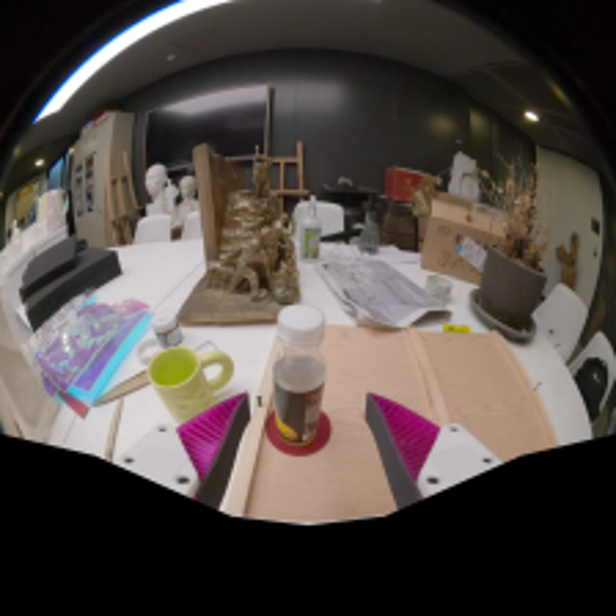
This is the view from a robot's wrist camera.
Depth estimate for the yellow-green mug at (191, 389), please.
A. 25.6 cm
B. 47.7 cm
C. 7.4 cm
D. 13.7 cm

A.

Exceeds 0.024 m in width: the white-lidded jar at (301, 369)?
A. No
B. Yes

B.

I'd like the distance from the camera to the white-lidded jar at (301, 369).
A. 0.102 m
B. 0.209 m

B.

